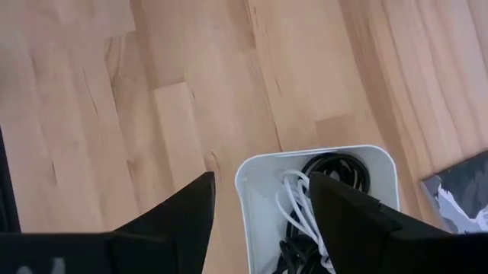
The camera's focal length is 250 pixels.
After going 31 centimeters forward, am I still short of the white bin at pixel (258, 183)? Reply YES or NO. NO
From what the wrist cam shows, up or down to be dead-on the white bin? Down
